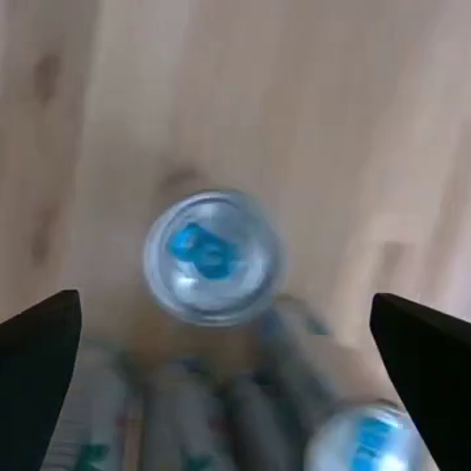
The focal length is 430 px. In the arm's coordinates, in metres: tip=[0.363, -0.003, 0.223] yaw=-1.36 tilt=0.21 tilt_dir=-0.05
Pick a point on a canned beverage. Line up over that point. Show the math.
Canned beverage: pixel (212, 247)
Going straight down, the gripper lands at: (215, 260)
Offset right in the image ~ -0.001 m
Offset up in the image ~ 0.005 m
Image right, in the arm's axes = (cos(yaw), sin(yaw)) = (cos(-1.36), sin(-1.36)) = (0.209, -0.978)
Image up, in the arm's axes = (-sin(yaw), cos(yaw)) = (0.978, 0.209)
Move = offset right * image right + offset up * image up = -0.001 * (0.209, -0.978) + 0.005 * (0.978, 0.209) = (0.005, 0.002) m
Target = tip + move = (0.363, -0.003) + (0.005, 0.002) = (0.368, -0.001) m
Distance to move = sqrt(0.005**2 + 0.002**2) = 0.005 m
Lined up before the move (within 0.02 m)? 0.005 < 0.02, so yes
